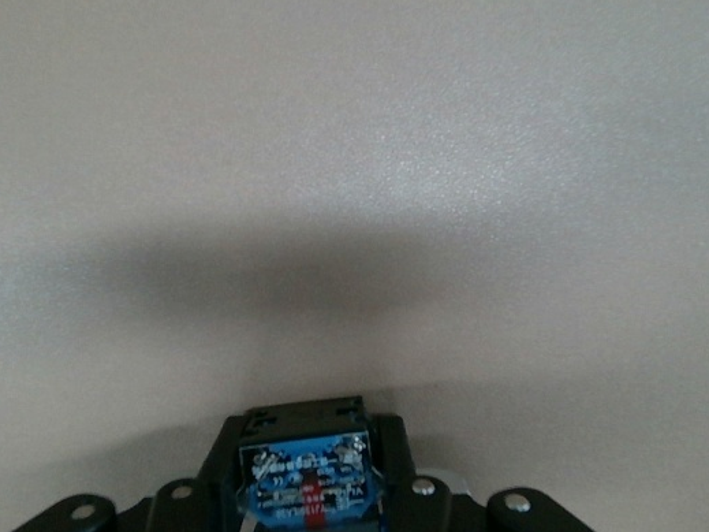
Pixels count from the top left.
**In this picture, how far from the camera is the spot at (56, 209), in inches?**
~6.0 in

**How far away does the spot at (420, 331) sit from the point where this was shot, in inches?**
~6.0 in

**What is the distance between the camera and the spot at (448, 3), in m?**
~0.146 m

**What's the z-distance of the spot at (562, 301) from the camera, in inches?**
~6.0 in

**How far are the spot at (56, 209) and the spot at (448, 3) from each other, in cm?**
~12.7 cm

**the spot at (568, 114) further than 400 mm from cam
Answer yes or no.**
No

